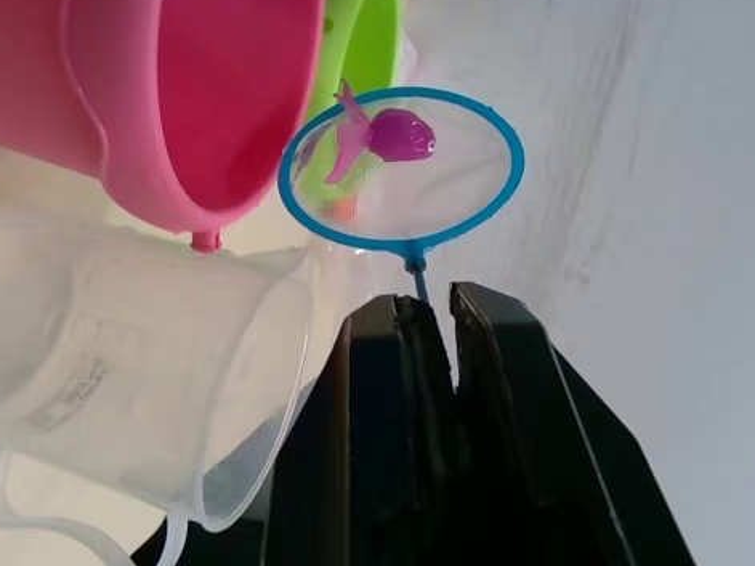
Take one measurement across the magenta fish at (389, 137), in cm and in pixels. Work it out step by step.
Physical size ~ 3.0 cm
Opposite edges: (337, 132), (435, 143)
Size in the image = sqrt((435 - 337)**2 + (143 - 132)**2) = 99 px
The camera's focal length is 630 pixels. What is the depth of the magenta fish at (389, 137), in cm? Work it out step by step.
Depth = focal length * physical size / size in the image = 630 * 3.0 / 99 = 19.1 cm
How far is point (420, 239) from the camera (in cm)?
18.2
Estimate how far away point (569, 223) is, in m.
0.712
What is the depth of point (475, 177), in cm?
19.0
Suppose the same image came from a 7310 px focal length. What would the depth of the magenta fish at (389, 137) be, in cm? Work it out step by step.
Depth = focal length * physical size / size in the image = 7310 * 3.0 / 99 = 221.5 cm
